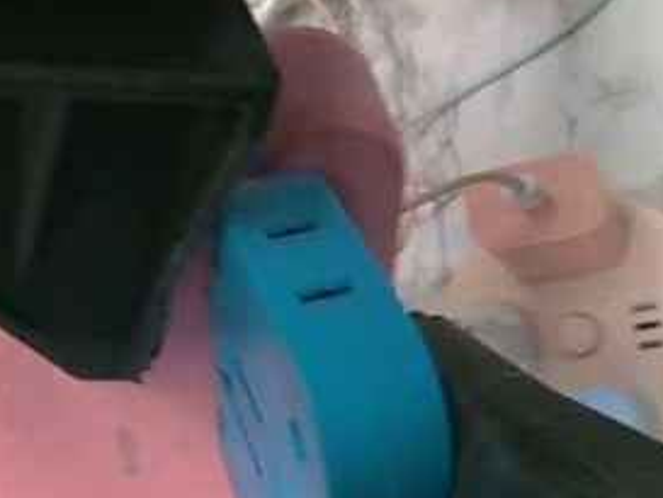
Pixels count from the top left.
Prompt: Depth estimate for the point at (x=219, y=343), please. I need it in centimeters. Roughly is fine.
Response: 15 centimeters

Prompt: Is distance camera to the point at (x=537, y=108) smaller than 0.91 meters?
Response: yes

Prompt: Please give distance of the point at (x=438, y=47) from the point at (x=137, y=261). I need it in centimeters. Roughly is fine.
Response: 29 centimeters

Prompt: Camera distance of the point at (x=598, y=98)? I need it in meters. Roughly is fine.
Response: 0.37 meters

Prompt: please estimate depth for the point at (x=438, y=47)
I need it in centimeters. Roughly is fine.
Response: 40 centimeters

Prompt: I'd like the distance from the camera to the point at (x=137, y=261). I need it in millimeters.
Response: 139 millimeters

